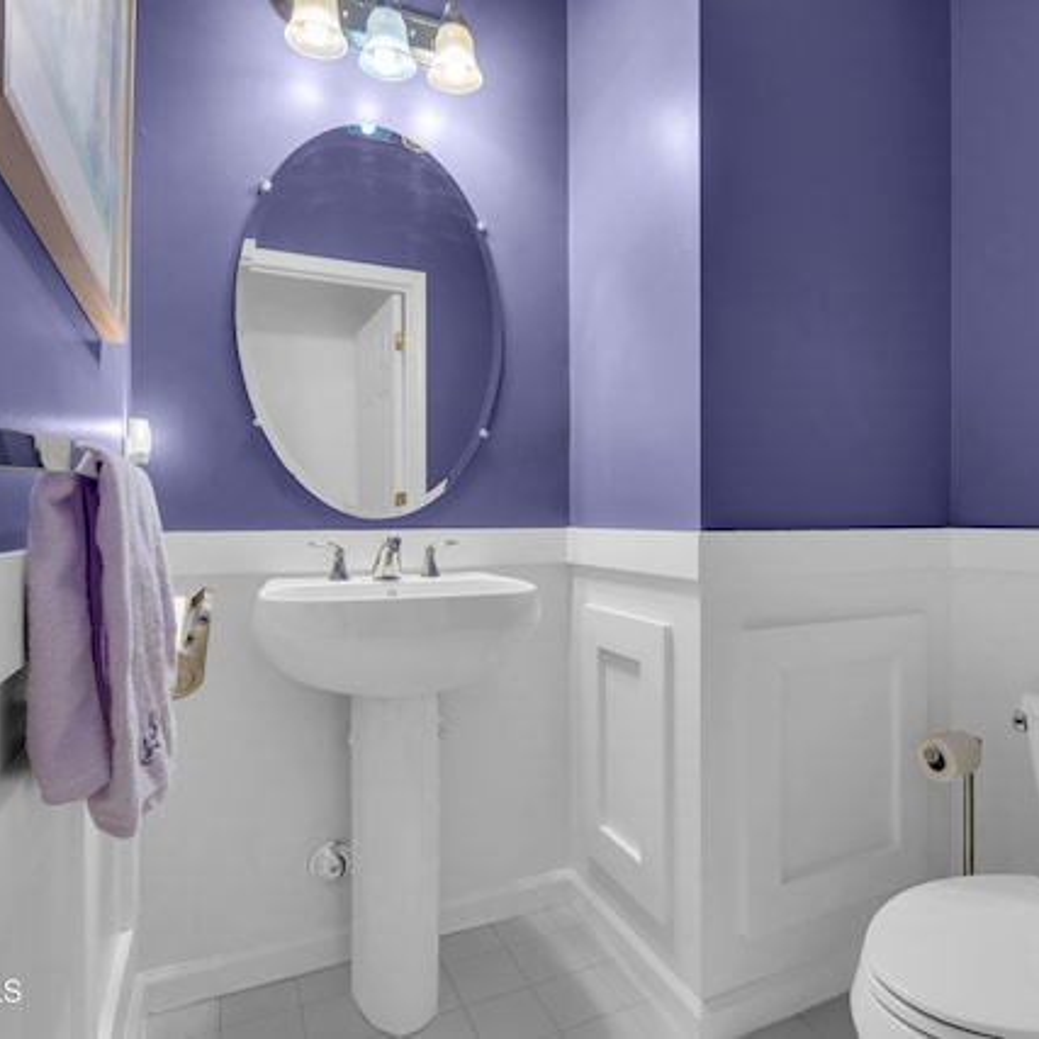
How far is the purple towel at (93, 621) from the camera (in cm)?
60.6
